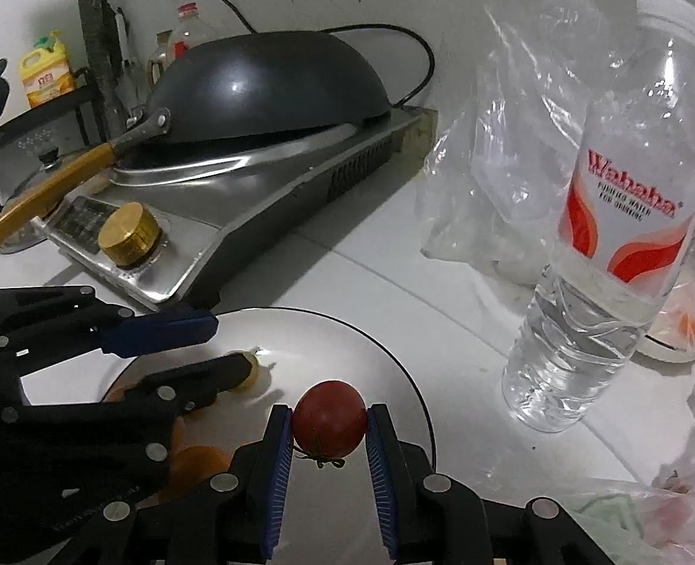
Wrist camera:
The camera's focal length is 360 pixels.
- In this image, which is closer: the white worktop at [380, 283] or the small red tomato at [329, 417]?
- the small red tomato
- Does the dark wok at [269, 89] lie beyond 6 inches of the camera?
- yes
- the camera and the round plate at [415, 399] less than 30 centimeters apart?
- yes
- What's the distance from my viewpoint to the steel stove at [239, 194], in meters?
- 0.237 meters
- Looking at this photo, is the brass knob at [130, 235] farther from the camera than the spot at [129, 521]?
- yes
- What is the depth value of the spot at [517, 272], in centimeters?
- 26.7 centimeters
